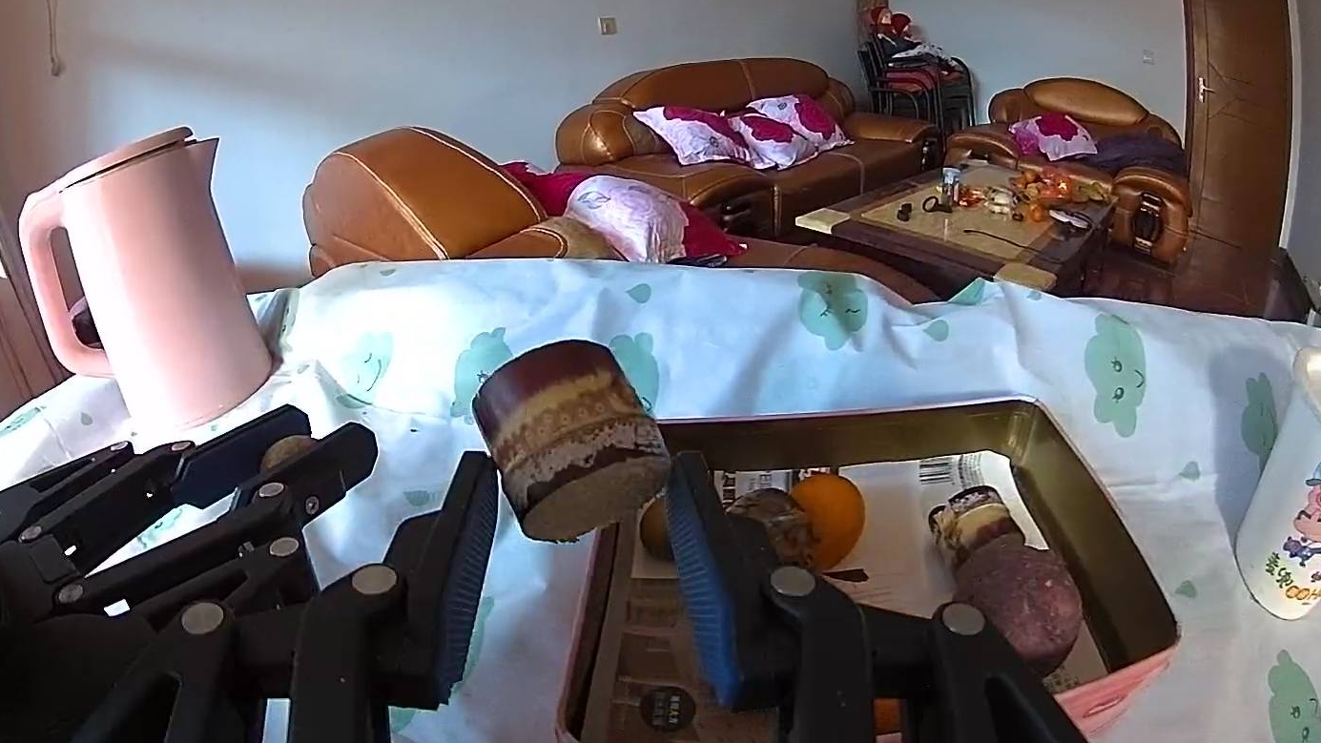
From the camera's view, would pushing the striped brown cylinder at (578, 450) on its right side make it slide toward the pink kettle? yes
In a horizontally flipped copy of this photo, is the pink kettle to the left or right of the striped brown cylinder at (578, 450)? right
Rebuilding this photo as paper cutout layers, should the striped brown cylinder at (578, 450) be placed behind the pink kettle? no
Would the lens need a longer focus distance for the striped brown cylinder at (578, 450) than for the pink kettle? no
